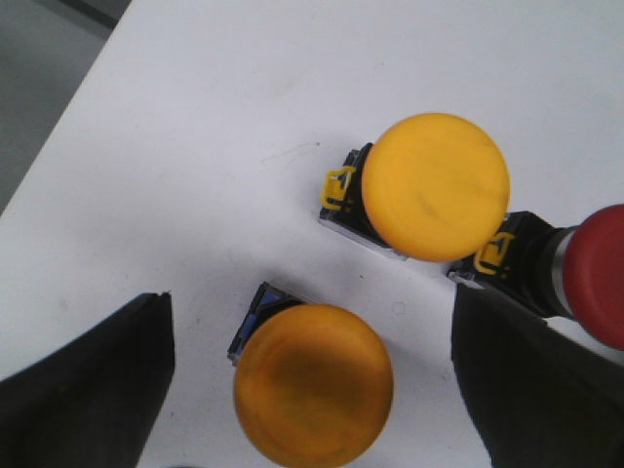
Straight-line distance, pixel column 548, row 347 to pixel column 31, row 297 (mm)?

170 millimeters

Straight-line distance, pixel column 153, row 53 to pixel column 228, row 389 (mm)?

133 millimeters

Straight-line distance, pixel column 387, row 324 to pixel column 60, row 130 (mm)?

146 millimeters

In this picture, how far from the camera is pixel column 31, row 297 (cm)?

17.5 centimeters

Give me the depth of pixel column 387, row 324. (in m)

0.191 meters

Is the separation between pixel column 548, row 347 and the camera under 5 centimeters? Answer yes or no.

no

